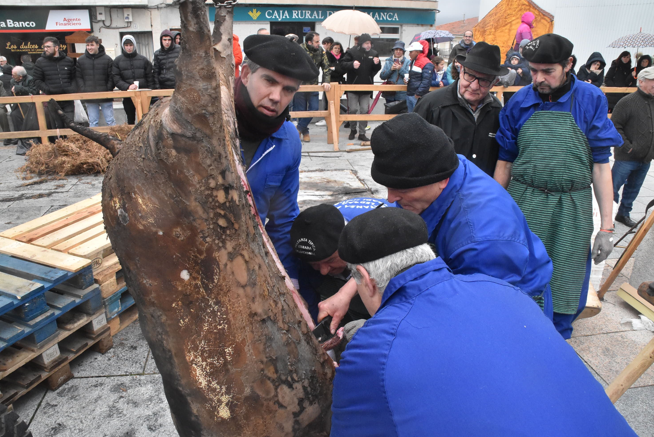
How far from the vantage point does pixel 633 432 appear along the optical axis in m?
1.18

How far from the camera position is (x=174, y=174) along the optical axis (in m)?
1.22

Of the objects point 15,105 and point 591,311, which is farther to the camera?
point 15,105

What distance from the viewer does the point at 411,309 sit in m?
1.22

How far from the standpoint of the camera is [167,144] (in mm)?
1192

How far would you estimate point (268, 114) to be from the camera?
2141 millimetres

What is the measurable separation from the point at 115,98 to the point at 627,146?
302 inches

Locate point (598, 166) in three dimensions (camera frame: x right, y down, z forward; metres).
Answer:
(1.62, -0.31, 2.72)

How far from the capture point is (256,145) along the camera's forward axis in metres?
2.34

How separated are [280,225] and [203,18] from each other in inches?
62.8

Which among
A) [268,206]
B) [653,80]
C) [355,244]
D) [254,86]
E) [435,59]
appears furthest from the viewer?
[435,59]

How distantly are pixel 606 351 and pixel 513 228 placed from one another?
2.23m

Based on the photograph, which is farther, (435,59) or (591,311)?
(435,59)

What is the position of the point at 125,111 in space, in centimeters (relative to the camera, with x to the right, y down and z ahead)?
(-362, -193, 815)

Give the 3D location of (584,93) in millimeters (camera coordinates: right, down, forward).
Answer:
(1481, -717, 2619)

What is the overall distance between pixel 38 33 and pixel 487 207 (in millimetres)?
19367

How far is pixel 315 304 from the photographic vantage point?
8.77 ft

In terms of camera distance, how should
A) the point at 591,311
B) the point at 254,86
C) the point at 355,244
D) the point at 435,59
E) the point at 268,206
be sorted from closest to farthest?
the point at 355,244 < the point at 254,86 < the point at 268,206 < the point at 591,311 < the point at 435,59

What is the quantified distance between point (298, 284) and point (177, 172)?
1562 mm

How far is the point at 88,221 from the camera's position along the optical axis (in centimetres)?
338

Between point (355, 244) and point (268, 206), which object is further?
point (268, 206)

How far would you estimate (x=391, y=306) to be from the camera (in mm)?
1270

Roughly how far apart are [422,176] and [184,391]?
1.10 metres
